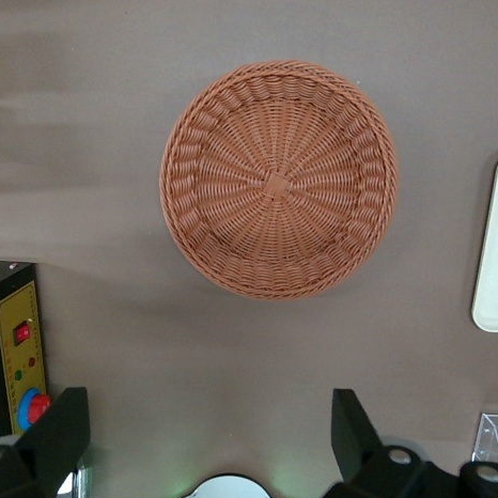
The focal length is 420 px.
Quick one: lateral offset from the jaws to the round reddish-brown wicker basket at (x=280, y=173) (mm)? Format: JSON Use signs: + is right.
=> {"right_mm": 62}
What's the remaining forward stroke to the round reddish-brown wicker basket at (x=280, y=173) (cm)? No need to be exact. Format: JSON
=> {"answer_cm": 41}
